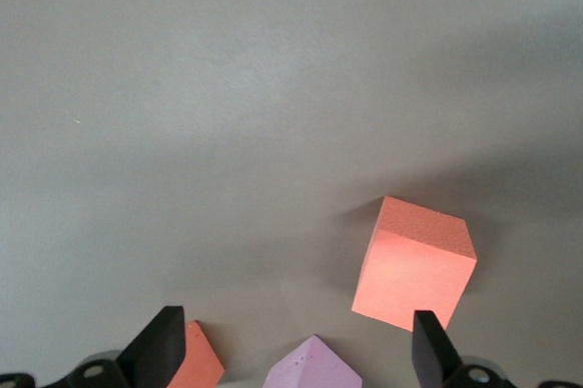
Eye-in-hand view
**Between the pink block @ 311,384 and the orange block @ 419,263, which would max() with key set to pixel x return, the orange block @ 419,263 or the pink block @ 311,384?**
the orange block

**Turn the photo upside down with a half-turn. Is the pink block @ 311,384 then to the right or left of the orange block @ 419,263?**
right

